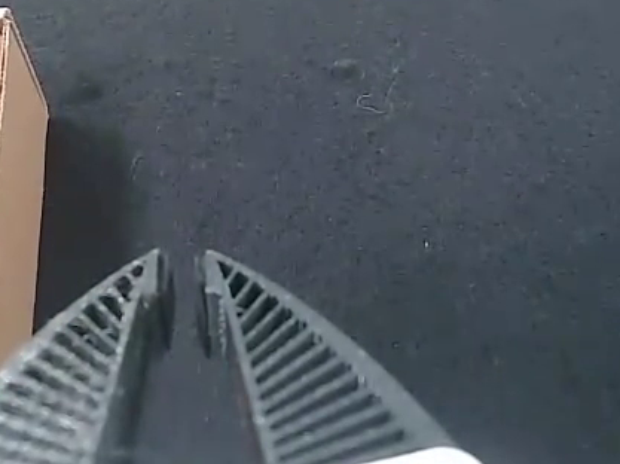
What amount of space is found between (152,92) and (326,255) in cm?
9.3

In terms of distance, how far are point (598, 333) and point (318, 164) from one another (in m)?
0.099

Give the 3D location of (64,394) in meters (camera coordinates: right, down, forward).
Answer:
(-0.035, 0.024, 0.096)

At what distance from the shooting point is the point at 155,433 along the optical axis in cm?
18.9

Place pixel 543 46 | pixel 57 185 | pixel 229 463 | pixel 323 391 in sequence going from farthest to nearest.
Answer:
pixel 543 46, pixel 57 185, pixel 229 463, pixel 323 391

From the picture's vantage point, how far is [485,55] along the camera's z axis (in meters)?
0.264

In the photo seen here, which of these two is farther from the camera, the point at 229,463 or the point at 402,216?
the point at 402,216

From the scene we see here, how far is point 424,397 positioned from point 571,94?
129mm

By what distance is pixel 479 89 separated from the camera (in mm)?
255

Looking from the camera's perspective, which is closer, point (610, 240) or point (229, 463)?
point (229, 463)

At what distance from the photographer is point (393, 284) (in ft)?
0.704

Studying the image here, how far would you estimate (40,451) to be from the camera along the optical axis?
87 millimetres

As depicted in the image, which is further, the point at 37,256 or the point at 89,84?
the point at 89,84

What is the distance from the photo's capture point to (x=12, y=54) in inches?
7.76

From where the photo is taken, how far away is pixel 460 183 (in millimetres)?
234

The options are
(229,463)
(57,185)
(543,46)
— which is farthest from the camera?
(543,46)

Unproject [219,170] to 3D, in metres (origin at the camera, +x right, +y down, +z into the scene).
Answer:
(-0.032, -0.021, 0.232)

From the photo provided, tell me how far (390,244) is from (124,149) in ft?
0.324

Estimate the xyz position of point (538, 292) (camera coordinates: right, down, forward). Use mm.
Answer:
(69, 18, 216)

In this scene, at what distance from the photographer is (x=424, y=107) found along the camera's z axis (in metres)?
0.250

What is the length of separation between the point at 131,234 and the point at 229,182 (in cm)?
3.8

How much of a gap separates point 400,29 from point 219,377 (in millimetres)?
156

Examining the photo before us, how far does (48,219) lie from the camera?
0.717 feet
